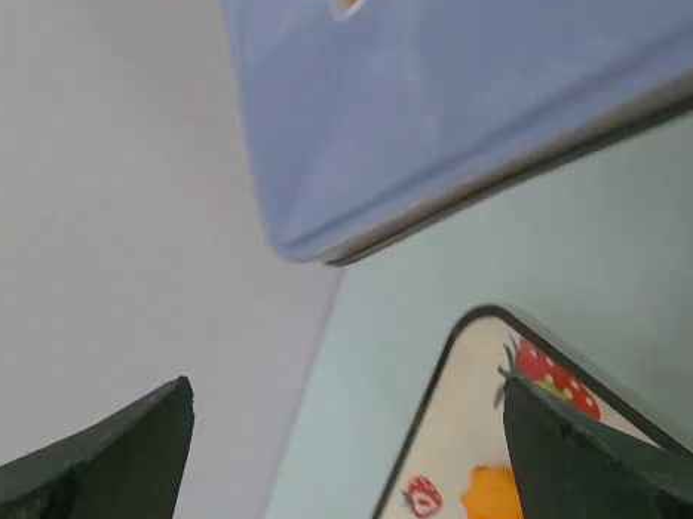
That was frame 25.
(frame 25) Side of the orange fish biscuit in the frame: right.
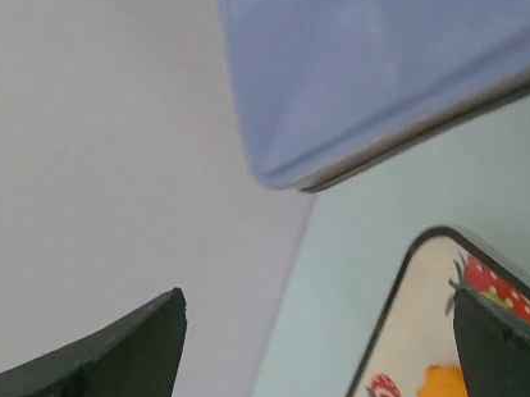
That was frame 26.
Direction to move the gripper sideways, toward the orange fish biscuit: right.
